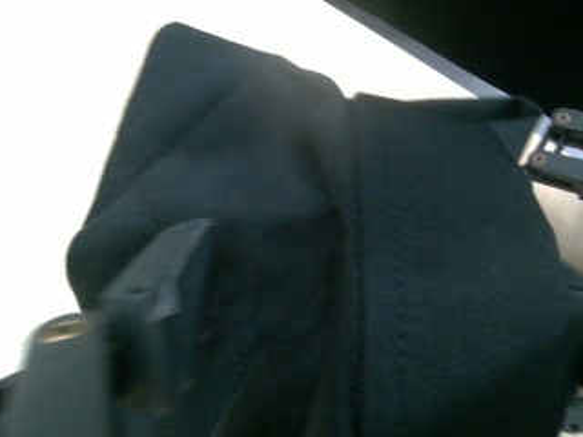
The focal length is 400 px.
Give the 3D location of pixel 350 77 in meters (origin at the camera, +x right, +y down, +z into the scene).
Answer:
(0.039, -0.092, 0.258)

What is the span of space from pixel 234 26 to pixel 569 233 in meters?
0.245

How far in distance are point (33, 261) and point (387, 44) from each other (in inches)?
10.07

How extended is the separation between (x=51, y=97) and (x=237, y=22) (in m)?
0.122

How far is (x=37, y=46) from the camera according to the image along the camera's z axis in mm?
210

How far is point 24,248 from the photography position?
0.162m

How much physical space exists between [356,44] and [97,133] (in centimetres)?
18.1

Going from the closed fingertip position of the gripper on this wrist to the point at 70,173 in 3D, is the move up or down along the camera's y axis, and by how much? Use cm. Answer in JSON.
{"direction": "up", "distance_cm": 2.8}

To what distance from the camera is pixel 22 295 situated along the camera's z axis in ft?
0.501

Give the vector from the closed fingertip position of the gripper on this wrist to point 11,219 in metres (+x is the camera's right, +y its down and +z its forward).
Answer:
(-0.128, -0.007, 0.052)

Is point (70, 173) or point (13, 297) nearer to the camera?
point (13, 297)

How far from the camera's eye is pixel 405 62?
27.9 cm

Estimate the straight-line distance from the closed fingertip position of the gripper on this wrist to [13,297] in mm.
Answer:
127

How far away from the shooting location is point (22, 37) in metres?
0.210

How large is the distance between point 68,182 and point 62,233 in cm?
2.5

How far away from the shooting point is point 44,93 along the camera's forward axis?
0.197 metres

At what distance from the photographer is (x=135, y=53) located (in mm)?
223

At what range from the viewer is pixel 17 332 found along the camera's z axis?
0.481ft

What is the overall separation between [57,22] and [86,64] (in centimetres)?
3.5

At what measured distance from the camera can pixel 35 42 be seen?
0.211 metres

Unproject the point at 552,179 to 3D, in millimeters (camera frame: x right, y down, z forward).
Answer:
(128, -19, 190)

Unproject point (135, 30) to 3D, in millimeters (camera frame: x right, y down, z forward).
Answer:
(-91, -110, 232)

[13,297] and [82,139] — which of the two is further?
[82,139]
